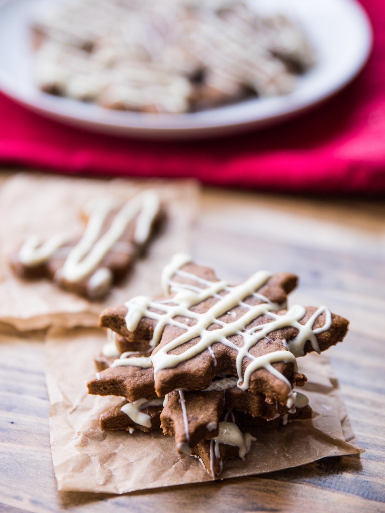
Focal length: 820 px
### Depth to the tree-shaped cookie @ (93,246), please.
34.0 centimetres

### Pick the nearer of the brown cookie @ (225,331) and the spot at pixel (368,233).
the brown cookie @ (225,331)

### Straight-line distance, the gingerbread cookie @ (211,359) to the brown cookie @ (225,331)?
1.3 centimetres

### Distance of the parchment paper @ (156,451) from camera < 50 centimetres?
yep

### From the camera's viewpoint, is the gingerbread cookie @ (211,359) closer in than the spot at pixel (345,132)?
yep

